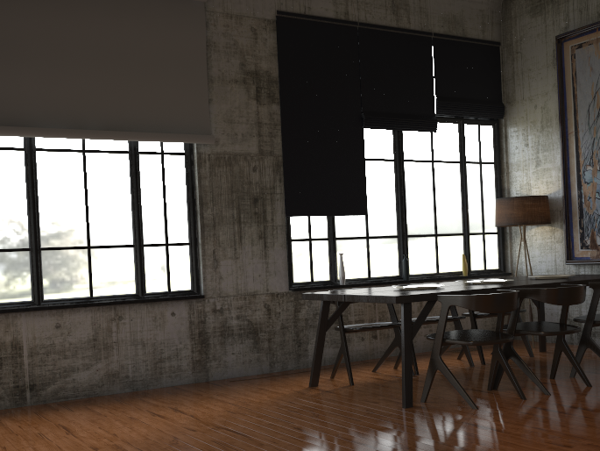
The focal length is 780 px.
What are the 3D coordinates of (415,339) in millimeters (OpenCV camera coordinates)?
(1576, 1547, 10497)

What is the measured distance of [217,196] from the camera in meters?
9.11

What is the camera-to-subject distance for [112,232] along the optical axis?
28.0 ft

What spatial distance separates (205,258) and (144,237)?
0.73 meters

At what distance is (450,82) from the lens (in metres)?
11.1

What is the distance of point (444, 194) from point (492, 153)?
115 centimetres

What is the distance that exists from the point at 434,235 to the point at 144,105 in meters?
4.46

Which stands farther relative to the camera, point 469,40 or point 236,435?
point 469,40

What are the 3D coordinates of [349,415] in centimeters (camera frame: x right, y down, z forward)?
(42, 164, 662)

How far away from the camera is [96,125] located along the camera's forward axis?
8.38m

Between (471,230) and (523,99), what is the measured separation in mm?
2022

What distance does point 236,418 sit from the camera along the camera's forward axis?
6749 millimetres

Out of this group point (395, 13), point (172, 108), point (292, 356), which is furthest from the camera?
point (395, 13)

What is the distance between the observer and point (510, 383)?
777cm

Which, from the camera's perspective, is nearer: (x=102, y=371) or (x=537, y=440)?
(x=537, y=440)

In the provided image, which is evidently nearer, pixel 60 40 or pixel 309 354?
pixel 60 40

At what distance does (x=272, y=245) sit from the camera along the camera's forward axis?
944 centimetres

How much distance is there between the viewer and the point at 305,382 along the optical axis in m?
8.46

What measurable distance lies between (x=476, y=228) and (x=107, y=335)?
5.63 metres

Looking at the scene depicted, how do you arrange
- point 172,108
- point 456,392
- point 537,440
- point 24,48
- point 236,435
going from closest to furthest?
point 537,440 < point 236,435 < point 456,392 < point 24,48 < point 172,108

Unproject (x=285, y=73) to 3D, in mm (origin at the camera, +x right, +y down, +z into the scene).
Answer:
(-183, -1870, 9703)

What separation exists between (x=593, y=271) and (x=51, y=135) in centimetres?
699

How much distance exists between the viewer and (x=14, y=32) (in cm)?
803
